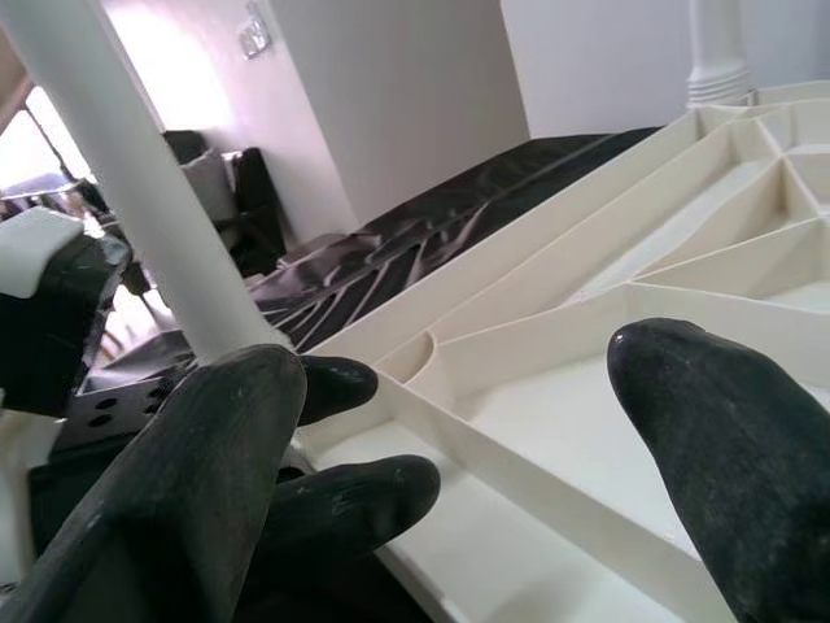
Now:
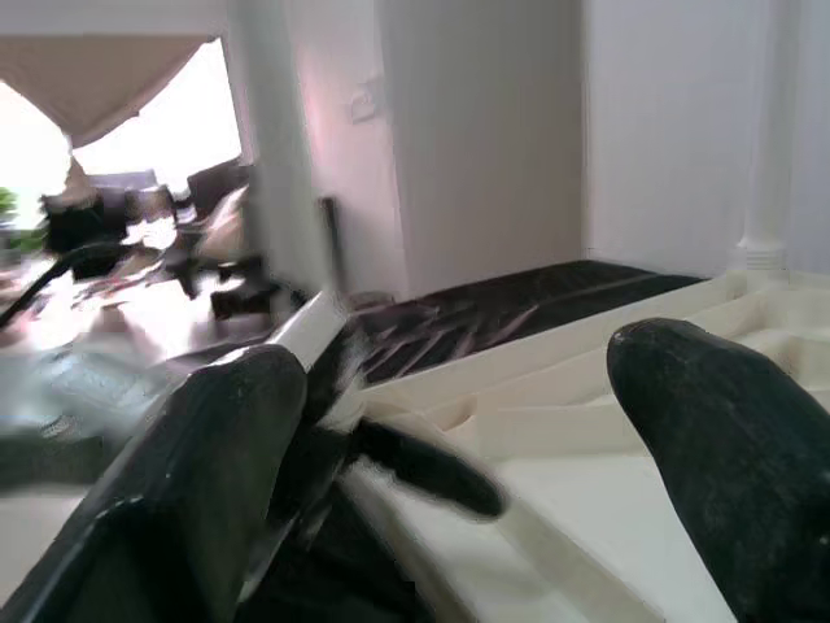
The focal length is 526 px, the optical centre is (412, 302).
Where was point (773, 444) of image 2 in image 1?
on the gripper
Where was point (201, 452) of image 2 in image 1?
on the gripper
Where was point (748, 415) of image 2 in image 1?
on the gripper
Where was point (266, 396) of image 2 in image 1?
on the gripper
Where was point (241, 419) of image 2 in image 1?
on the gripper
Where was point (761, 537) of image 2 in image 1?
on the gripper
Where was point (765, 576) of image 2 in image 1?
on the gripper
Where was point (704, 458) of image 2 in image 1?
on the gripper
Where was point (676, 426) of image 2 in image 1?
on the gripper
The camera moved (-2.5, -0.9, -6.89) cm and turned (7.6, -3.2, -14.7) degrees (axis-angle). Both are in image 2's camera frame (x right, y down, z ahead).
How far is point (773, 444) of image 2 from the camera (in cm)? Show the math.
Match in image 1: it moves with the camera, so can't triangulate
Estimated depth ~ 6.2 cm
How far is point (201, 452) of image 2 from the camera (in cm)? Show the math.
Match in image 1: it moves with the camera, so can't triangulate
Estimated depth ~ 6.3 cm
